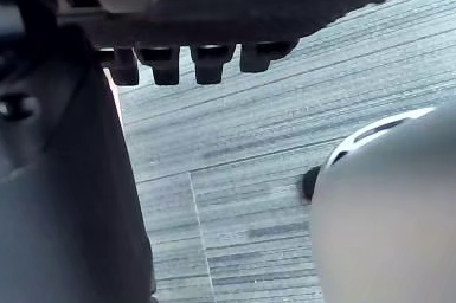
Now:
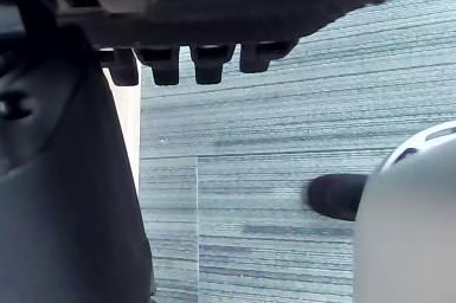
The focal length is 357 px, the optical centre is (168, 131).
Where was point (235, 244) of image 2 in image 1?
[242, 251]
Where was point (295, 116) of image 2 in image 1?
[276, 116]
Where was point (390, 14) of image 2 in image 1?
hidden
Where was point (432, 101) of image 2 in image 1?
[401, 79]
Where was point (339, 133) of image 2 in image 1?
[321, 124]
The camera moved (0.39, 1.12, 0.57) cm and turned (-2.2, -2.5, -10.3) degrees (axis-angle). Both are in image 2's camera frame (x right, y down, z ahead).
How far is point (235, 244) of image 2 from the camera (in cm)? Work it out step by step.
Match in image 1: (242, 251)
Lens distortion: small
Without the rotation = (242, 251) rotated by (2.2, 2.5, 10.3) degrees = (236, 250)
Parallax in y = 250 - 244 = 6 px, too small to triangulate
Estimated depth ≈ 59.1 cm
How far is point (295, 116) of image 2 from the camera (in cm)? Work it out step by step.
Match in image 1: (276, 116)
Lens distortion: small
Without the rotation = (276, 116) rotated by (2.2, 2.5, 10.3) degrees = (296, 123)
Parallax in y = 123 - 116 = 7 px, too small to triangulate
Estimated depth ≈ 58.6 cm
